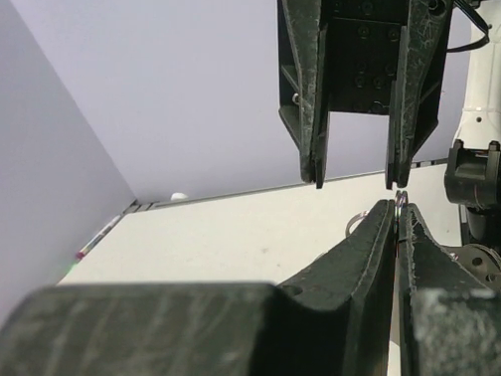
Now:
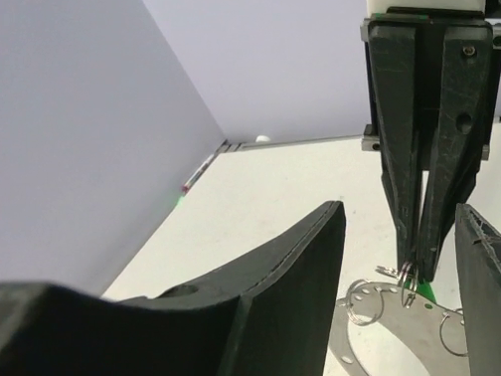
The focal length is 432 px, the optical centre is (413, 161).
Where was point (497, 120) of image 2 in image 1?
[428, 163]
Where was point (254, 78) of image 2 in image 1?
[171, 129]
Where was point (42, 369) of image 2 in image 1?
on the gripper
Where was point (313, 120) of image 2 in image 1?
[236, 174]
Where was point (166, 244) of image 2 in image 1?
hidden
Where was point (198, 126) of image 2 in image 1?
[103, 185]
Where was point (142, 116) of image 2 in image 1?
[31, 172]
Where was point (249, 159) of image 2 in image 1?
[161, 217]
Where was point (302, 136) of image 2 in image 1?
[224, 192]
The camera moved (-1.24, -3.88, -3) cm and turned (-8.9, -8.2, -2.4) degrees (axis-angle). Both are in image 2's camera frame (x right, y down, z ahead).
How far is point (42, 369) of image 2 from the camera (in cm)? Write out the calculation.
Match in image 1: it moves with the camera, so can't triangulate
Estimated depth: about 3.5 cm
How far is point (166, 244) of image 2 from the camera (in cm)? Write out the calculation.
Match in image 1: hidden, so can't triangulate
Estimated depth: about 79.4 cm
